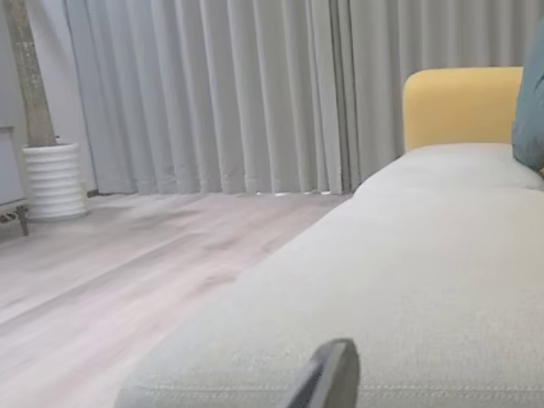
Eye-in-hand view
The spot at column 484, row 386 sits 0.56 m from the camera.
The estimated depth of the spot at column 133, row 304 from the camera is 2.09 m.
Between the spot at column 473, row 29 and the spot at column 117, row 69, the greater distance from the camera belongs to the spot at column 117, row 69.
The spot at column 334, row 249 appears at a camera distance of 1.01 m.
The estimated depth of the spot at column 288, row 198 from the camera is 3.81 m.
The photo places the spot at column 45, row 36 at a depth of 4.07 m.
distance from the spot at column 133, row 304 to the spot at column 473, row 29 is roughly 2.45 m
